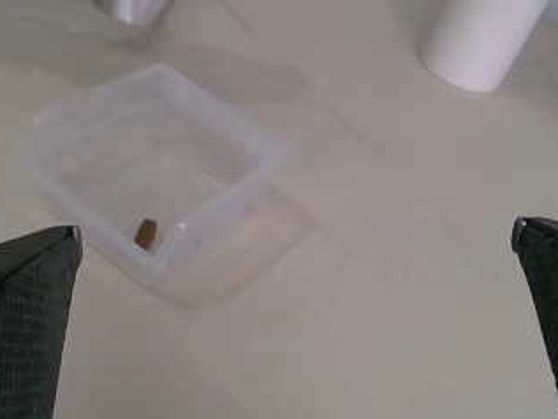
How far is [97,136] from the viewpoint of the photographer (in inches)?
16.18

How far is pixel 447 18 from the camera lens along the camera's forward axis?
59.6 centimetres

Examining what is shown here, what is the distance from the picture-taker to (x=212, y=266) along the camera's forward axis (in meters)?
0.361

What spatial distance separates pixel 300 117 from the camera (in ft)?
1.625

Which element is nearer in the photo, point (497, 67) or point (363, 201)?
point (363, 201)

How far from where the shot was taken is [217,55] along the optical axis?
52.1 cm

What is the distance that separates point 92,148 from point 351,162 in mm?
171

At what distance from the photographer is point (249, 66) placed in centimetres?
52.5

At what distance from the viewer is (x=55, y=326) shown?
0.093 m

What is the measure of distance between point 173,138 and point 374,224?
5.24 inches

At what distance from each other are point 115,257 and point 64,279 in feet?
0.827

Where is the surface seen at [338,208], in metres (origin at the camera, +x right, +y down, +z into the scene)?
(0.036, -0.002, 0.430)

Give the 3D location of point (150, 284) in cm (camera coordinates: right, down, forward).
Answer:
(-6.3, 3.5, 34.1)

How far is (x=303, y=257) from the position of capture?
390 mm

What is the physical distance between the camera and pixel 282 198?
0.419 m

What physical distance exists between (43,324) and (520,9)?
1.830 ft

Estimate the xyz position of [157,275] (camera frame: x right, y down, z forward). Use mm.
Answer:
(-60, 31, 345)

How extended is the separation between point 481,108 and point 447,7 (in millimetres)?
91

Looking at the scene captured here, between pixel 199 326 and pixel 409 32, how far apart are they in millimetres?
425
